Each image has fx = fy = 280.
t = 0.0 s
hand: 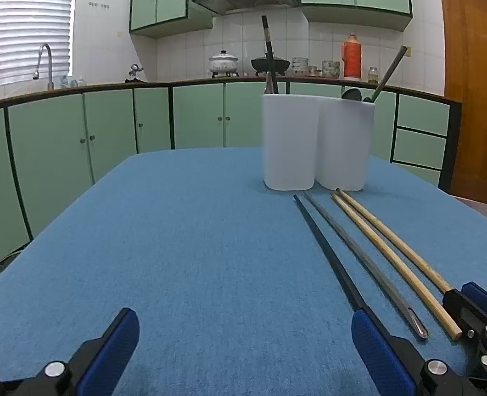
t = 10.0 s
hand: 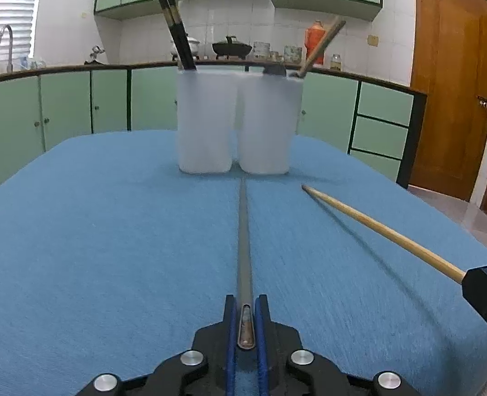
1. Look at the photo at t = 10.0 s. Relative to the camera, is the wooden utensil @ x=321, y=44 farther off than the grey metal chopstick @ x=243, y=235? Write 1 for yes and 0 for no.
1
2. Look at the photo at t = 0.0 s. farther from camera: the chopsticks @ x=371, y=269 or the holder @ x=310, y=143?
the holder
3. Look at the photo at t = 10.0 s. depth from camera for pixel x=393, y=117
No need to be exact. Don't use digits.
sixty-three inches
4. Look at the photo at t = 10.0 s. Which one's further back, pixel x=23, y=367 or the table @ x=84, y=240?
the table @ x=84, y=240
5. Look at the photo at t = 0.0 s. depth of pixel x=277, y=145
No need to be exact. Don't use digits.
fourteen inches
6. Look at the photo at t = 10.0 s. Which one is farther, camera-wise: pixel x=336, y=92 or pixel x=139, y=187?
pixel x=336, y=92
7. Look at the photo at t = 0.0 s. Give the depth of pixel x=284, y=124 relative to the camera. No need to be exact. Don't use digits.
thirteen inches
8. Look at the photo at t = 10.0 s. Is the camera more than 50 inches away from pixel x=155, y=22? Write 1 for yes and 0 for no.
1
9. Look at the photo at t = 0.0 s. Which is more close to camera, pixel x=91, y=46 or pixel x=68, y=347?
pixel x=68, y=347
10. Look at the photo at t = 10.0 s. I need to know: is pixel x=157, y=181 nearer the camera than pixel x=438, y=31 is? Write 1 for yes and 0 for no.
1
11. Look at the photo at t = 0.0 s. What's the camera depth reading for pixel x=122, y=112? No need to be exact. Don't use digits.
sixty-five inches
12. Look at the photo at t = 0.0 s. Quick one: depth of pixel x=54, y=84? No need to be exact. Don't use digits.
sixty-two inches
